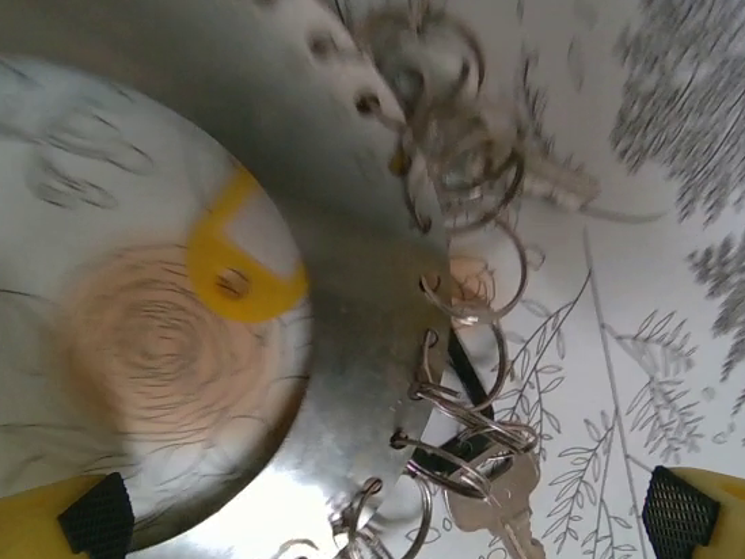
To push the yellow tag at (253, 281) closer to the metal key at (502, 514), which way in the camera image should the gripper shove it, left or right? Answer in JSON.
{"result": "right"}

If the arm on the image's left takes whichever of the two is further left, which does it take, the yellow tag at (253, 281) or the metal key at (502, 514)? Answer in JSON.
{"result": "the yellow tag"}

If the picture loses rows of pixels from its bottom, does the metal key at (502, 514) outlast the yellow tag at (253, 281)? Answer in JSON.
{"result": "no"}

If a level laser beam moves upward across the image from its bottom, which of the yellow tag at (253, 281) or the metal key at (502, 514) does it cross first? Answer in JSON.
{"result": "the metal key"}

